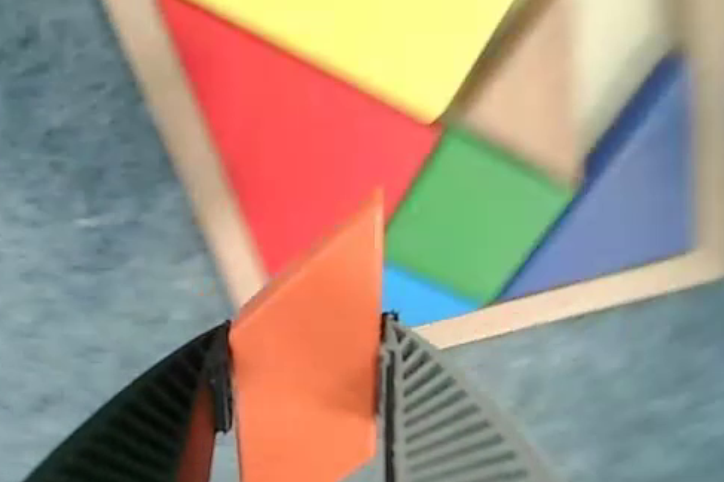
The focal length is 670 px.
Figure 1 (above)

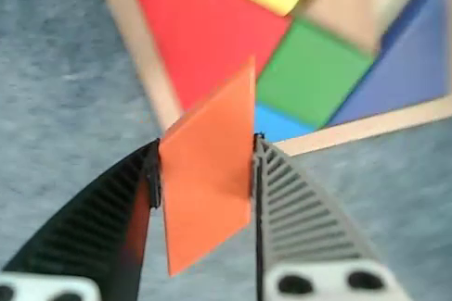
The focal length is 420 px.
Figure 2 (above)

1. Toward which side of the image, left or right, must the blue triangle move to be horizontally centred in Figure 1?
left
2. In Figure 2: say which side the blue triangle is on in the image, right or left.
right
